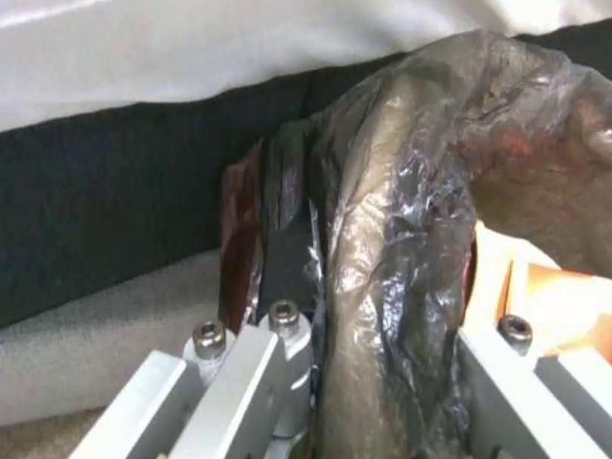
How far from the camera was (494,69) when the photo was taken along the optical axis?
0.141 m

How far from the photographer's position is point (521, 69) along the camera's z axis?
0.144 metres

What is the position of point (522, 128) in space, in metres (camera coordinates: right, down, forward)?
(0.084, -0.030, 0.147)

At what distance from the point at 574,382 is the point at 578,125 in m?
0.107

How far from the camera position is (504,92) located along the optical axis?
14.3 centimetres

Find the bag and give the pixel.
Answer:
(396, 299)

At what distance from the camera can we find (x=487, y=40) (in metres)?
0.142

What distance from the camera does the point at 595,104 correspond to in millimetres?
150

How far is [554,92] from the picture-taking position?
0.481ft

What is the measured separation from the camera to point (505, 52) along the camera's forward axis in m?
0.143

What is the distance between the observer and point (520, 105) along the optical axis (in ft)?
0.473

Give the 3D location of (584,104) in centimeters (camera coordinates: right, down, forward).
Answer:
(11.1, -3.7, 15.0)
